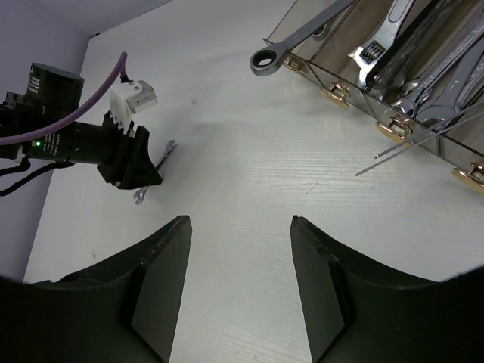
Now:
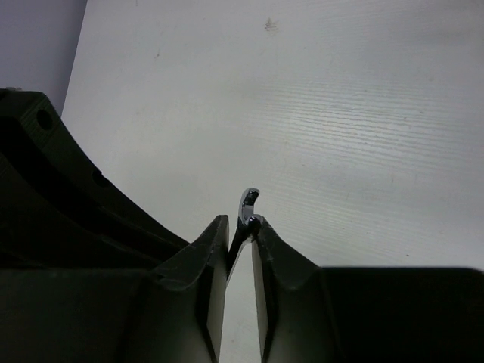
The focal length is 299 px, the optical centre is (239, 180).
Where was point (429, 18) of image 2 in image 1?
[270, 95]
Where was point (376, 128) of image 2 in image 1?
[249, 155]
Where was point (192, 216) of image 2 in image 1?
[149, 228]
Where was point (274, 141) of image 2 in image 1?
[198, 170]
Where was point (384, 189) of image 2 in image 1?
[255, 188]
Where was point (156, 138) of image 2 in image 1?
hidden
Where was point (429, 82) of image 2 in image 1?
[272, 127]
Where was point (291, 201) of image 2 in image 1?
[208, 205]
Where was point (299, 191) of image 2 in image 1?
[212, 198]
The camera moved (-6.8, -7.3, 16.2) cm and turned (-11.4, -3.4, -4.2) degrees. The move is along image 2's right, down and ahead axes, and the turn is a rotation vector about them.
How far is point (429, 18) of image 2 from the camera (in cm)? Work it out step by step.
Match in image 1: (270, 95)
Lens distortion: small
With the camera's turn undone = (270, 95) rotated by (11.4, 3.4, 4.2) degrees = (300, 28)
Disparity in x = 300 − 429 = -129 px
Pixels from centre = 300 − 239 = 61 px
Depth = (focal length × move right − pixels from centre × move ahead) ÷ disparity = (299 × (-6.8) − 61 × 16.2) ÷ (-129) = (-2033.2 − 988.2) ÷ (-129) = -3021.4 ÷ (-129) = 23.4 cm
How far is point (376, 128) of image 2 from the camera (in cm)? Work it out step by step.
Match in image 1: (249, 155)
Lens distortion: small
With the camera's turn undone = (249, 155) rotated by (11.4, 3.4, 4.2) degrees = (272, 95)
Disparity in x = 272 − 376 = -104 px
Pixels from centre = 272 − 239 = 33 px
Depth = (focal length × move right − pixels from centre × move ahead) ÷ disparity = (299 × (-6.8) − 33 × 16.2) ÷ (-104) = (-2033.2 − 534.6) ÷ (-104) = -2567.8 ÷ (-104) = 24.7 cm
